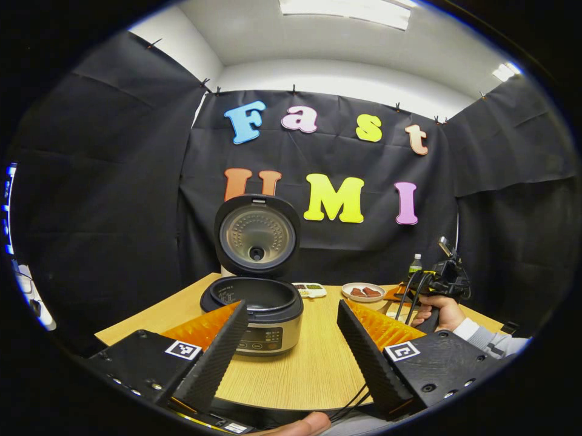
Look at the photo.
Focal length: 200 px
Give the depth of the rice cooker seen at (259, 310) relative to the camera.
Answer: 12.8 in
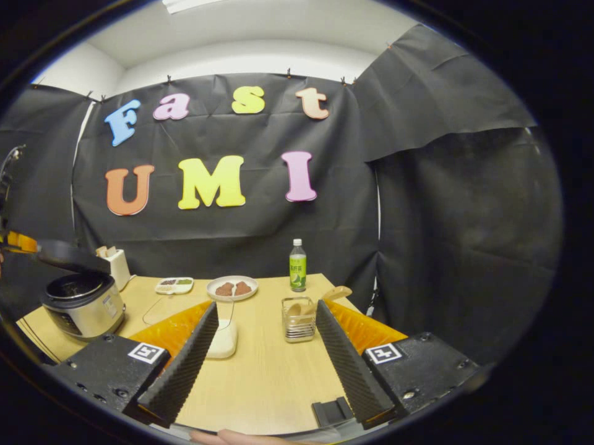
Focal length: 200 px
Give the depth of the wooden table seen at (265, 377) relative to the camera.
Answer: 10.3 in
